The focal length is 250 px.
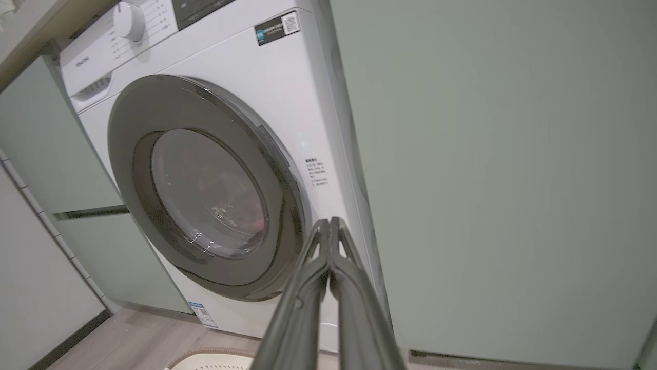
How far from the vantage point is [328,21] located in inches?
13.77

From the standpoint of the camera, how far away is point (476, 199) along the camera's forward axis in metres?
0.358

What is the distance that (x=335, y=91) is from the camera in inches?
14.35

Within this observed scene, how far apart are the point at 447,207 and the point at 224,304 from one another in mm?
652

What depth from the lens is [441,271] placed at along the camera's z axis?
42.6cm

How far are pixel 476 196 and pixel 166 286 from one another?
0.895 m

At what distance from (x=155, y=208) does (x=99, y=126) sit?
0.223 m

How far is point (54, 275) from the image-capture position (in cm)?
92.3

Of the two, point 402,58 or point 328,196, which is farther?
point 328,196

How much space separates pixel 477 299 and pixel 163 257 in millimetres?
717

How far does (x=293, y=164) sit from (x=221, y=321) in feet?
2.030

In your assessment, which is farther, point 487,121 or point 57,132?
point 57,132

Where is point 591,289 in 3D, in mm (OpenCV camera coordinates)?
(404, 159, 362)

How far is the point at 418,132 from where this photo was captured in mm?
344

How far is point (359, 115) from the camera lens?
358 mm

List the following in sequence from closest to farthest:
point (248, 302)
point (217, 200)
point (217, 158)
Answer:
point (217, 158), point (217, 200), point (248, 302)

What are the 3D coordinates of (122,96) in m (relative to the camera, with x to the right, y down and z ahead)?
(-0.378, -0.164, 0.441)

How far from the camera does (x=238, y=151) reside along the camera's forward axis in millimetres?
413

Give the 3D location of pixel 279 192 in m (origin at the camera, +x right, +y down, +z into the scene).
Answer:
(-0.080, 0.011, 0.408)

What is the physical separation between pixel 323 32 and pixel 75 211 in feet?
3.313

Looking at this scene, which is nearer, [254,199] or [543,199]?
[543,199]

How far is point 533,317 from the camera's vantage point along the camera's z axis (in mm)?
413

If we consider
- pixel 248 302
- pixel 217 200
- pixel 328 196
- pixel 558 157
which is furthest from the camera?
pixel 248 302
